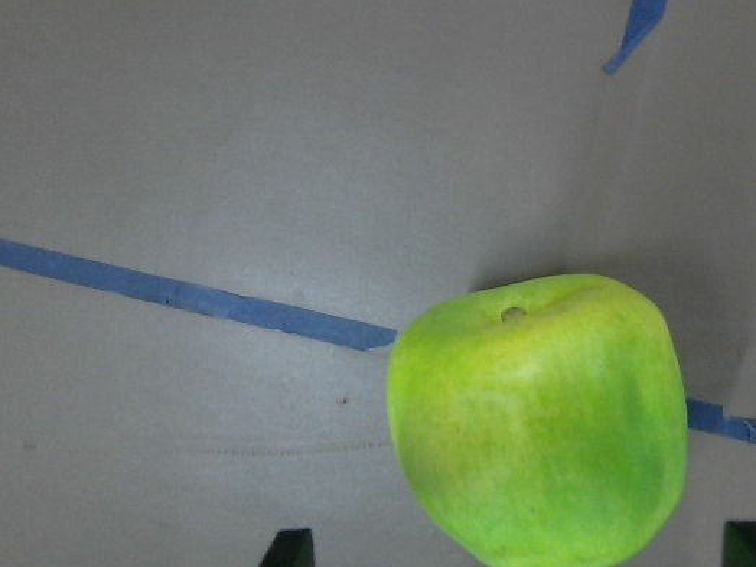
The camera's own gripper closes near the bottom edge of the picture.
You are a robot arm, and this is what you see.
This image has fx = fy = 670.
In gripper terms, how much left/right and up/down until the tool tip points at the yellow-green apple at pixel (534, 420), in centimetres? right: 0.4cm, up: 3.0cm
